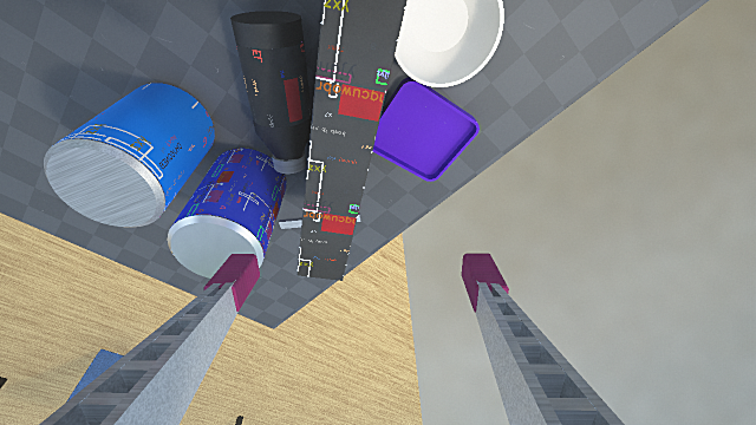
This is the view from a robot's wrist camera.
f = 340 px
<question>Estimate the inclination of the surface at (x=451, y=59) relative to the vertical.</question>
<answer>43 degrees.</answer>
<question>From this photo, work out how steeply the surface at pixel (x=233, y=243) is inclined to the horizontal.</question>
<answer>0 degrees.</answer>
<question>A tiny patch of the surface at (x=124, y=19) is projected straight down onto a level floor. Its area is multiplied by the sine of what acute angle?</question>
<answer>90 degrees.</answer>
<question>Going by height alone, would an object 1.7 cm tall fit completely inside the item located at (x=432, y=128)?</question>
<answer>No.</answer>
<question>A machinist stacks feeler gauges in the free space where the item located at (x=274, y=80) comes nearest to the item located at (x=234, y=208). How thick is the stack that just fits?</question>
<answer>0.9 cm.</answer>
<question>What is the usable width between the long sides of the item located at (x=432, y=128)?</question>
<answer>7.1 cm.</answer>
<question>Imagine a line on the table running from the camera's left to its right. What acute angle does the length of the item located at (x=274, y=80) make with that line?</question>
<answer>89 degrees.</answer>
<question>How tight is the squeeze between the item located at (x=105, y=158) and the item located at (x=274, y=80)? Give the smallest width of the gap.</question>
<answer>4.6 cm.</answer>
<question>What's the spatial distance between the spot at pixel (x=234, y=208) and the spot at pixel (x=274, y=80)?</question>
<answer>10.1 cm.</answer>
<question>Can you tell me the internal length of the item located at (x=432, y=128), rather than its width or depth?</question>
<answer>8.1 cm.</answer>
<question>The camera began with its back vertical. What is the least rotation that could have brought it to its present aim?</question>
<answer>50 degrees.</answer>
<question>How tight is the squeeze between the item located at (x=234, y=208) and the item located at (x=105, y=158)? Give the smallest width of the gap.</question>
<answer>1.0 cm.</answer>
